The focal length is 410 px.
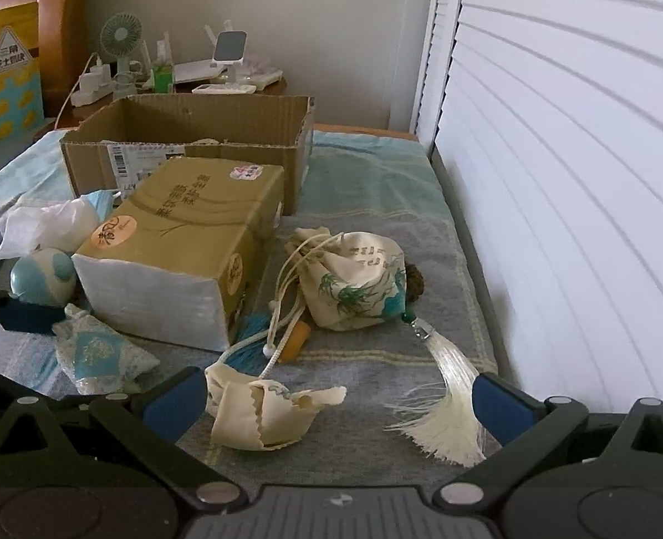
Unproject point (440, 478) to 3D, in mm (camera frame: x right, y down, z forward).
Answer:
(53, 101, 177)

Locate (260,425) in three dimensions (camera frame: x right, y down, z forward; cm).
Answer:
(-3.1, 6.7, 16.8)

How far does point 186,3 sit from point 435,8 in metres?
0.61

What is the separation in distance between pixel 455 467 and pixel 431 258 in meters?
0.17

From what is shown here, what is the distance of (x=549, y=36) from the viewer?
0.684ft

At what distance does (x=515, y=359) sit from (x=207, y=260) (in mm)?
193

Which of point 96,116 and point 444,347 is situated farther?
point 96,116

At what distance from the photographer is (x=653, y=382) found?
4.44 inches

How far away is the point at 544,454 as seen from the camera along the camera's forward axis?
6.2cm

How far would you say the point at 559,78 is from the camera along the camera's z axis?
19.9cm

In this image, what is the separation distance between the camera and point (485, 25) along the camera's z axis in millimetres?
334

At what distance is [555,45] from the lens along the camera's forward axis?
0.659ft

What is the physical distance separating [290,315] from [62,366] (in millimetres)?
139

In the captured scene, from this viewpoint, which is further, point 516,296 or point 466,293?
point 466,293

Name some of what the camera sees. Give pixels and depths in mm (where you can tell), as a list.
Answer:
- crumpled cream cloth pouch [267,411]: 170 mm
- open cardboard box [189,142]
- white tassel [447,397]: 212 mm

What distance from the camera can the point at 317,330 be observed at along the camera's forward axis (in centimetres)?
24.7

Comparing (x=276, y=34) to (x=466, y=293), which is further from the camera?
(x=276, y=34)

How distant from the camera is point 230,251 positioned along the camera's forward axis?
0.21 metres
